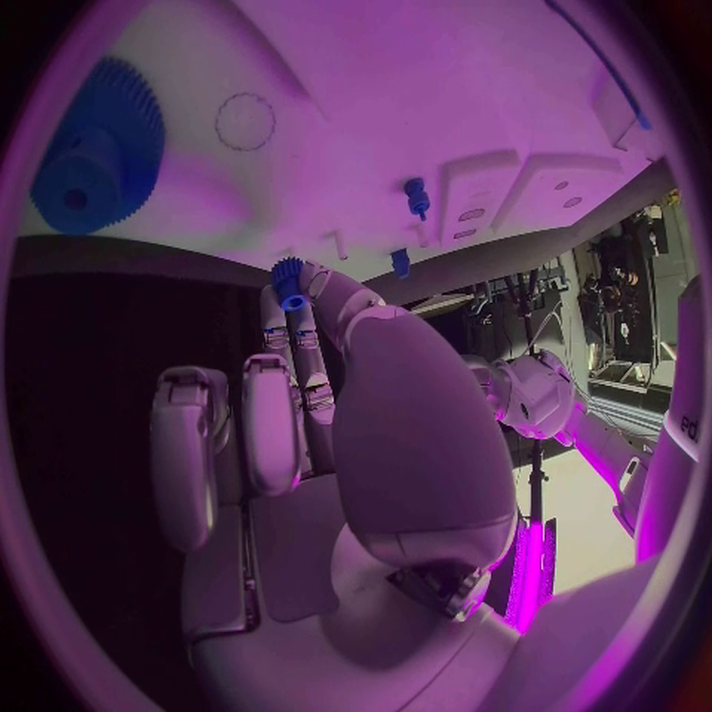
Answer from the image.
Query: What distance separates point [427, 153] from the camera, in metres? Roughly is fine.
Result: Approx. 0.08 m
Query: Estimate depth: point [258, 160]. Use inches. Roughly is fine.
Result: Approx. 3 in
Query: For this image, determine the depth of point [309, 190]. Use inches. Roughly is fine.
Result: Approx. 4 in
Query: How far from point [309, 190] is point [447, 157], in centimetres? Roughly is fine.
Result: Approx. 8 cm
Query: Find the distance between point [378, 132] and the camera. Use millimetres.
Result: Approx. 68 mm
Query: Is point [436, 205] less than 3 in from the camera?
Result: Nope
